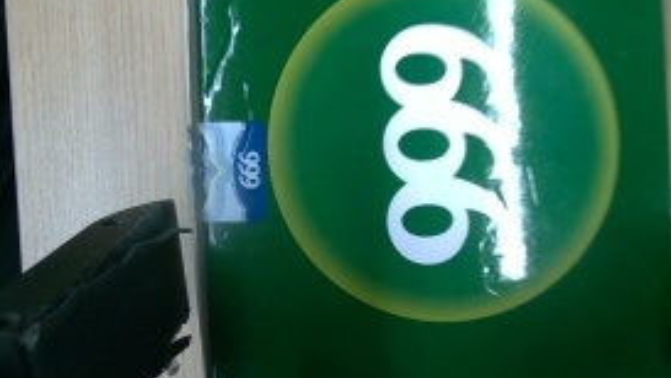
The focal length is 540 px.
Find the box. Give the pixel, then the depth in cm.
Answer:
[433,141], 8.0 cm

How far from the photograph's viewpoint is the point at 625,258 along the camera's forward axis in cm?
7.9

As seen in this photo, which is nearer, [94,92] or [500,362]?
[500,362]

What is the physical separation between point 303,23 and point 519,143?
0.123 ft

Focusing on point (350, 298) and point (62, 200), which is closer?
point (350, 298)

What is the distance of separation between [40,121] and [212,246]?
0.105 metres

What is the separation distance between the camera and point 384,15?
8.1 centimetres

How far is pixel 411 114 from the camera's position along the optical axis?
8.0cm

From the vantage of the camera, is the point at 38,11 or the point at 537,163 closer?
the point at 537,163

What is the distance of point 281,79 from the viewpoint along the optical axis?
0.082 metres

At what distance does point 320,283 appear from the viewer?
0.082 metres

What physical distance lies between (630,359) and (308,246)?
54 mm

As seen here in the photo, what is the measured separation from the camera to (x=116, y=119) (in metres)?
0.160

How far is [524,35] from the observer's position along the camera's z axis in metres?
0.079

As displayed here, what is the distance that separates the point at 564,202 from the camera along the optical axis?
7.9 centimetres

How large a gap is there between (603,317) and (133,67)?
5.47 inches

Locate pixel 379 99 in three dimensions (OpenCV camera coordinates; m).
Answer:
(0.007, -0.014, 0.081)

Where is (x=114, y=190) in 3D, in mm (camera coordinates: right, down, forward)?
(-62, 0, 160)
